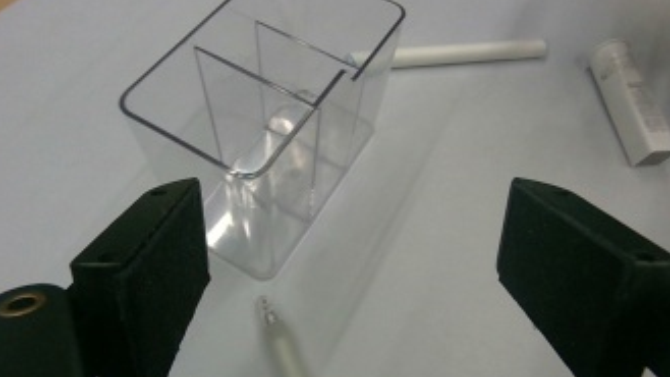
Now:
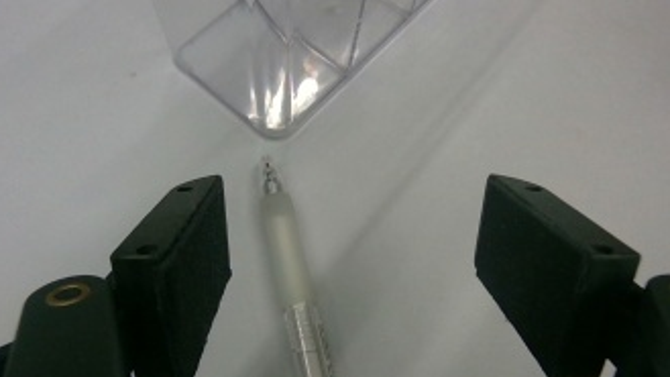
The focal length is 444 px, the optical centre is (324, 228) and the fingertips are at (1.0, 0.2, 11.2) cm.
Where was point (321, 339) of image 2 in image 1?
out of view
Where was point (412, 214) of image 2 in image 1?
[371, 317]
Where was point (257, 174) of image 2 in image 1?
[258, 309]
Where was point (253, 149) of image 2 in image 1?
[252, 290]
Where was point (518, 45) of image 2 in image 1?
[424, 178]
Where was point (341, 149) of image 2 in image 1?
[313, 279]
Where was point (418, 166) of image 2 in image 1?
[369, 280]
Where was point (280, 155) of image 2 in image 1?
[271, 292]
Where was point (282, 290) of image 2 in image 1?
out of view
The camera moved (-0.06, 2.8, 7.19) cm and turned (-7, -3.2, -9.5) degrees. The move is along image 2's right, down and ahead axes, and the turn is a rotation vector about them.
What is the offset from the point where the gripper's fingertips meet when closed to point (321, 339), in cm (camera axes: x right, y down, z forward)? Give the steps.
Match in image 1: out of view, so can't triangulate
Estimated depth ≈ 14.5 cm
Right of the camera = (x - centre x) · depth / focal length = (321 - 324) · 14.5 / 444 = -0.1 cm
Down from the camera = (y - centre y) · depth / focal length = (339 - 228) · 14.5 / 444 = 3.6 cm
Offset = (right, down, depth) - fingertips = (-0.1, 3.6, 14.5) - (1.0, 0.2, 11.2) = (-1.1, 3.4, 3.3) cm
Between the fingers? no
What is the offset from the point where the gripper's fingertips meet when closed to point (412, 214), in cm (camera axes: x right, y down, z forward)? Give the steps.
Match in image 1: (371, 317)
Lens distortion: small
Corrected for the turn = (371, 317) rotated by (7, 3.2, 9.5) degrees = (384, 271)
Disparity in y = 271 - 214 = 57 px
Pixels from centre = 271 - 228 = 43 px
Depth = (focal length · move down - pixels from centre · move ahead) / disparity = (444 · 2.8 - 43 · 7.19) / 57 = (1243.2 - 309.17) / 57 = 934.03 / 57 = 16.4 cm
Right of the camera = (x - centre x) · depth / focal length = (412 - 324) · 16.4 / 444 = 3.3 cm
Down from the camera = (y - centre y) · depth / focal length = (214 - 228) · 16.4 / 444 = -0.5 cm
Offset = (right, down, depth) - fingertips = (3.3, -0.5, 16.4) - (1.0, 0.2, 11.2) = (2.3, -0.7, 5.2) cm
Between the fingers? no
